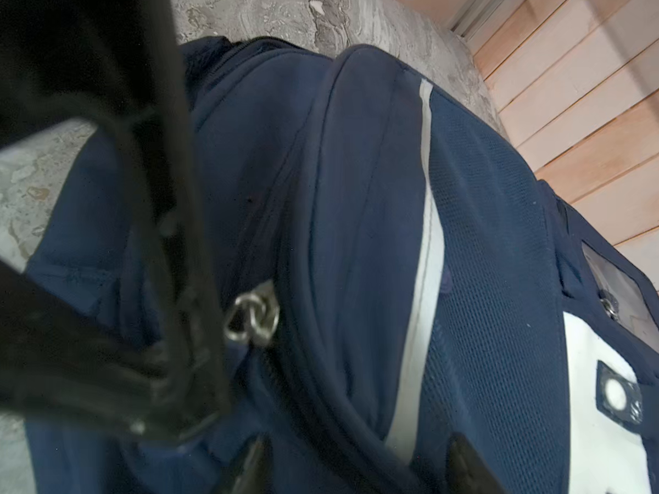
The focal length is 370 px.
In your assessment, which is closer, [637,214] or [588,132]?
[637,214]

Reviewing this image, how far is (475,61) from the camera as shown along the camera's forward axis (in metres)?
0.634

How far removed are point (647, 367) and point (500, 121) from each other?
17.18 inches

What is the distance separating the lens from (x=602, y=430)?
0.534ft

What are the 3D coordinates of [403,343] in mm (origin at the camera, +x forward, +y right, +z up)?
(98, 20, -24)

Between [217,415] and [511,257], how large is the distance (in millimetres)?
129

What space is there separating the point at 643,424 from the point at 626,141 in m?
0.403

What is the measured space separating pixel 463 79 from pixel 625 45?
0.657 feet

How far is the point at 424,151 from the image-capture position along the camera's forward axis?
146mm

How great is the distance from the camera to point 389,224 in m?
0.114

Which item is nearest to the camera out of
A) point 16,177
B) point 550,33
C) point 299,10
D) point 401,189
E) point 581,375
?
point 401,189

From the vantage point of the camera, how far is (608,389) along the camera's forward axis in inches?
6.84

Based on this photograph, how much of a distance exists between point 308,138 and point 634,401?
20.2 centimetres

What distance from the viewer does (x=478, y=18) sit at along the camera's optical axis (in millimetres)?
619

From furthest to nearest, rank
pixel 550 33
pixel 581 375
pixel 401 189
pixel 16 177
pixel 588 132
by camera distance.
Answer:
pixel 550 33
pixel 588 132
pixel 16 177
pixel 581 375
pixel 401 189

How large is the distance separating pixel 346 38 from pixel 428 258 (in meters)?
0.378

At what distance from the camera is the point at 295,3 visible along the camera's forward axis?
0.395 m

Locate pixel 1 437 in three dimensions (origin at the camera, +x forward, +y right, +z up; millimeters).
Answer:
(156, -130, -71)

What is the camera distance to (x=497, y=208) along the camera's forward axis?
16.4cm

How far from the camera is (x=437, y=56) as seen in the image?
52.4cm

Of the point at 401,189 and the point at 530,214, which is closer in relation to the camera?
the point at 401,189

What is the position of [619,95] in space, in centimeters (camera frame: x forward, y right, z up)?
(44.9, 37.5, 18.3)

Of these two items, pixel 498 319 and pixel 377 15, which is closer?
pixel 498 319
